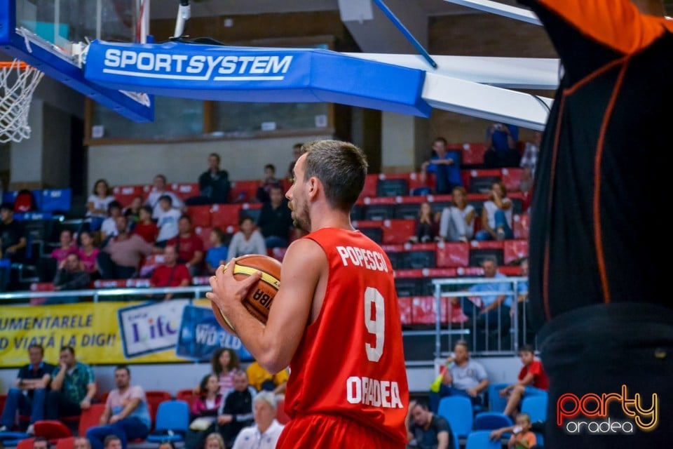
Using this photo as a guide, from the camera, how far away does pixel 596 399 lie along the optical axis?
1801 millimetres

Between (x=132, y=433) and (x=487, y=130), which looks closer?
(x=132, y=433)

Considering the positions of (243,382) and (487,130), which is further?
(487,130)

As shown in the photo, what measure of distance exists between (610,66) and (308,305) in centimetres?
165

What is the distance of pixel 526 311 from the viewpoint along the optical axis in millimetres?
12367

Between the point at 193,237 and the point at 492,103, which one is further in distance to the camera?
the point at 193,237

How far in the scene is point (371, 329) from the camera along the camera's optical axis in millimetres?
3422

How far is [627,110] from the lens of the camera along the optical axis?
186 cm

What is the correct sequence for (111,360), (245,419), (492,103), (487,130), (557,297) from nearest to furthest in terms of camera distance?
(557,297)
(492,103)
(245,419)
(111,360)
(487,130)

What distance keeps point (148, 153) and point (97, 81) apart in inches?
535

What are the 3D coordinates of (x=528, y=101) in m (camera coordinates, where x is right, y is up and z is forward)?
(1.02, 0.65, 4.84)

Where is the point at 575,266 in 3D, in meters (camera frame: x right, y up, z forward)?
(0.49, -0.09, 1.87)

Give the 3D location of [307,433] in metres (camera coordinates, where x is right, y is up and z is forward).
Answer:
(-0.10, -0.75, 3.26)

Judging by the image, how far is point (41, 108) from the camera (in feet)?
63.7

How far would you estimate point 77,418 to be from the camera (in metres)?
12.5

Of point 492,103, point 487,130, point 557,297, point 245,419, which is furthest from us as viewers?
point 487,130

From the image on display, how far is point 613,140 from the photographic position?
6.12 feet

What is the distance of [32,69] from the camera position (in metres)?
6.84

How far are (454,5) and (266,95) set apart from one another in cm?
1382

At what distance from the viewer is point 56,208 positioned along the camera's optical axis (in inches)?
710

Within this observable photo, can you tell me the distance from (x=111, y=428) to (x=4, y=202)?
24.7 feet

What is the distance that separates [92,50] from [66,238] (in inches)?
410

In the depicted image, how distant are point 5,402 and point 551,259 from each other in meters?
12.0
